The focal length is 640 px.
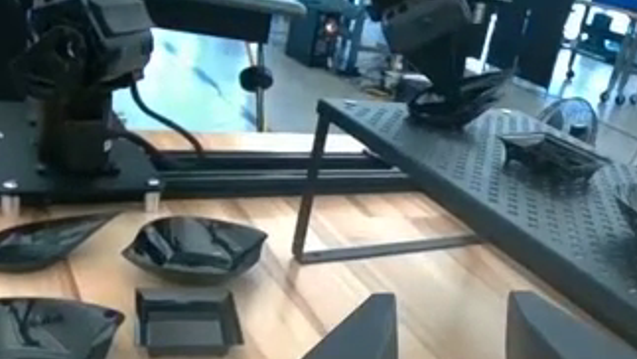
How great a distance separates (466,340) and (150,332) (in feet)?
0.723

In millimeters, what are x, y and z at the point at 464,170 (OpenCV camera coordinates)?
(91, -5, 392)

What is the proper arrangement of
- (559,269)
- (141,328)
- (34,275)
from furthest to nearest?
1. (34,275)
2. (141,328)
3. (559,269)

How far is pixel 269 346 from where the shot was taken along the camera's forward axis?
0.419 m

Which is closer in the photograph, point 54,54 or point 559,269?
point 559,269

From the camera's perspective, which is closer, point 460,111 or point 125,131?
point 460,111

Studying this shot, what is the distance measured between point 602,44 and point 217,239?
397.1 cm

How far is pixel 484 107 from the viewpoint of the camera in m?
0.474

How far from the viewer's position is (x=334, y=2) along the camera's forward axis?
457.4cm

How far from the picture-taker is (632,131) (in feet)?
12.092

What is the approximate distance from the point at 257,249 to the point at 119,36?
193mm

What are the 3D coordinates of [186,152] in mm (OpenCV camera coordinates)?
(-127, -25, 652)

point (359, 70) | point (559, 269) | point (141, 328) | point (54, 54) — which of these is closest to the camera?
point (559, 269)

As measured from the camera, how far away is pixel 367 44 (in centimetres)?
471.8

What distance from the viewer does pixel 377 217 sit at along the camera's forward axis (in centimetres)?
63.9

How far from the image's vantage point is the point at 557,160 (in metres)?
0.415

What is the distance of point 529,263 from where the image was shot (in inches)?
12.23

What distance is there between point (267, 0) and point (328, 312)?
21.91 inches

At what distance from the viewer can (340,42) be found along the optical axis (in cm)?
466.6

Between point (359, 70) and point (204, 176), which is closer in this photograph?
point (204, 176)

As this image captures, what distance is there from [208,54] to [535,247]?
401.3cm

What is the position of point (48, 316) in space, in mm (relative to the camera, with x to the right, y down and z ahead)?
(-146, 76, 367)

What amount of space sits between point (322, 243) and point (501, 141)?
20.1 centimetres
